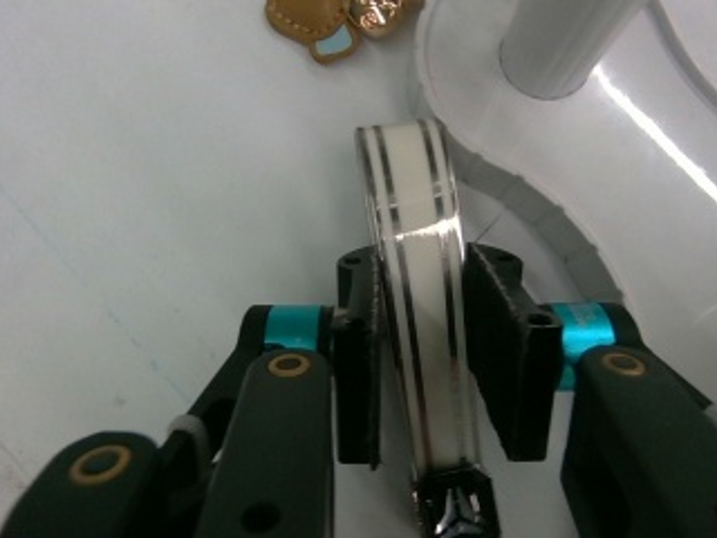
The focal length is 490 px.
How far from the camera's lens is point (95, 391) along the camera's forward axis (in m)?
0.111

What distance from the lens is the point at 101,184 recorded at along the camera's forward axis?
4.66 inches

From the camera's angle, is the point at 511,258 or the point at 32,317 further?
the point at 32,317

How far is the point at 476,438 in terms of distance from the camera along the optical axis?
0.099 meters

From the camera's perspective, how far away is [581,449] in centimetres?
6.5

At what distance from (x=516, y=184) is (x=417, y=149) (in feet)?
0.079

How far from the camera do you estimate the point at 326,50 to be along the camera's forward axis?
0.117m

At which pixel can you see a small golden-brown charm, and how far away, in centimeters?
(341, 23), 11.5 centimeters

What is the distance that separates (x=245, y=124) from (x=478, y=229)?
6.1 centimetres

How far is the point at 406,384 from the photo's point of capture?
0.098m

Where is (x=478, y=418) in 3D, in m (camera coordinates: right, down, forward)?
(0.026, 0.033, 0.105)

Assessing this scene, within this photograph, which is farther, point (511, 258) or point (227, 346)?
point (227, 346)

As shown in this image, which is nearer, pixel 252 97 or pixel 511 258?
pixel 511 258

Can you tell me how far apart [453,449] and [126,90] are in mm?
114

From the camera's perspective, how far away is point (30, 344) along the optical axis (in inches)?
4.47

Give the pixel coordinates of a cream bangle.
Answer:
(417, 279)

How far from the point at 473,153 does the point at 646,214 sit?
38mm

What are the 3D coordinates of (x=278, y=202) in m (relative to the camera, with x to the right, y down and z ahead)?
(-0.019, -0.016, 0.116)

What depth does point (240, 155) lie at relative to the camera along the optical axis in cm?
11.8
